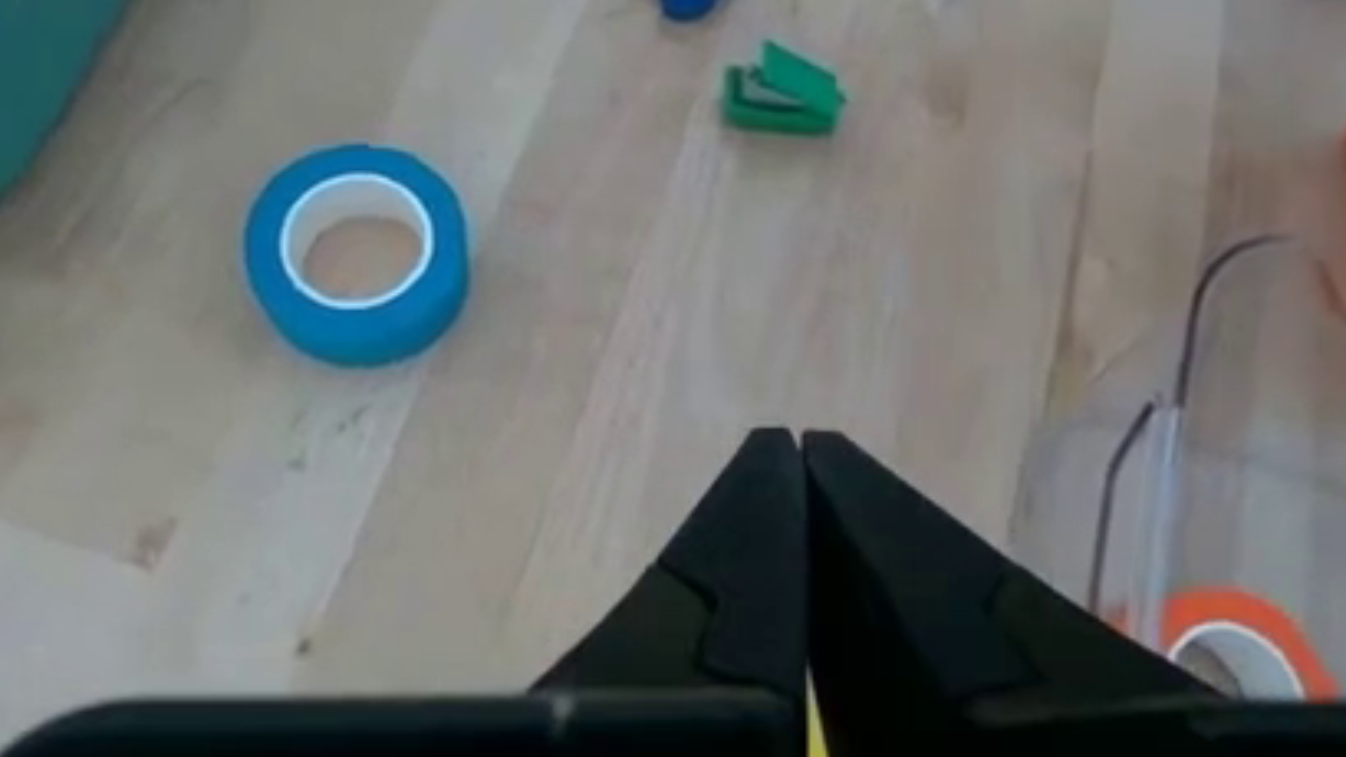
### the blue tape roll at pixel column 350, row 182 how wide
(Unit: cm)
6.1 centimeters

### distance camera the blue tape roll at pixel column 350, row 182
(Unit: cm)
31.1 centimeters

